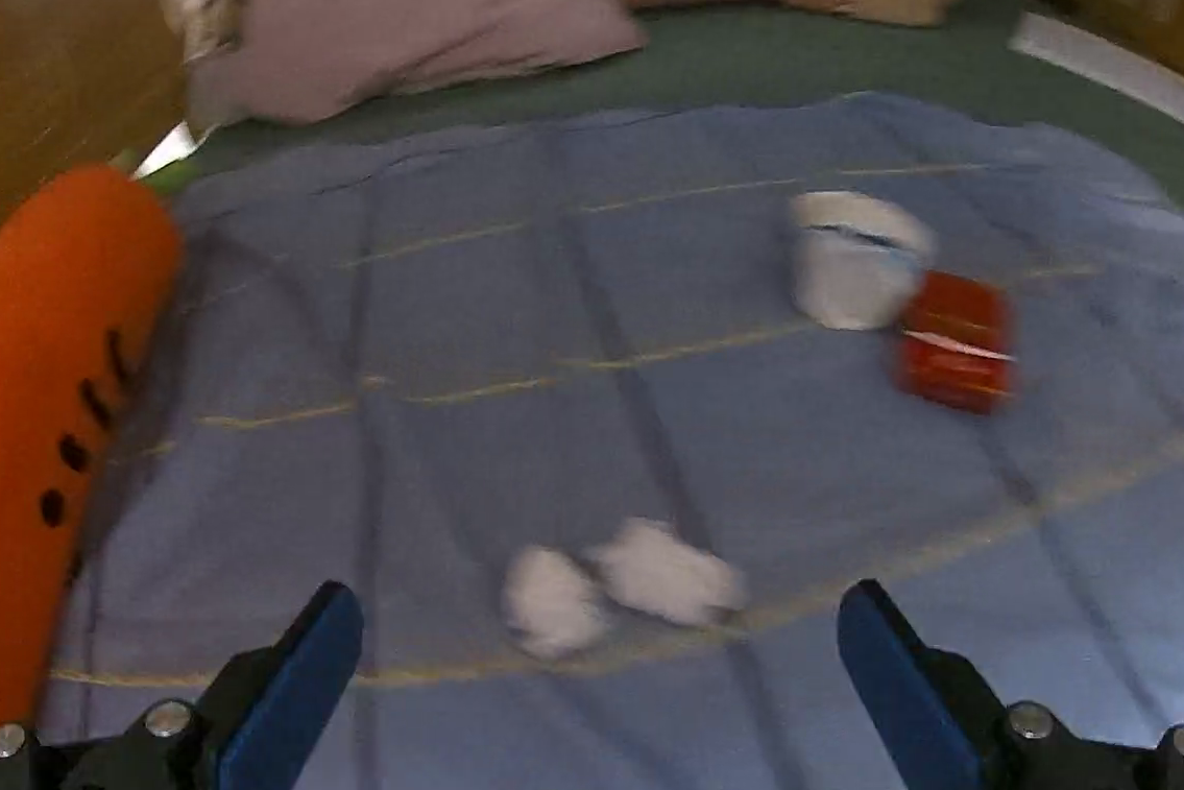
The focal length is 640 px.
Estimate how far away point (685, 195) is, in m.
0.454
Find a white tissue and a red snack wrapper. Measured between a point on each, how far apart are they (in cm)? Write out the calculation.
White tissue: pixel (654, 574), depth ~ 24.8 cm
Red snack wrapper: pixel (956, 325), depth ~ 31.2 cm
Gap in the image plane ~ 20.8 cm
Depth gap = 31.2 - 24.8 = 6.4 cm
Straight-line distance = sqrt(gap in the image plane**2 + depth gap**2) = sqrt(20.8**2 + 6.4**2) = 21.8 cm
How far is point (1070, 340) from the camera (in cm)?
32.7
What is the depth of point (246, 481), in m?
0.308
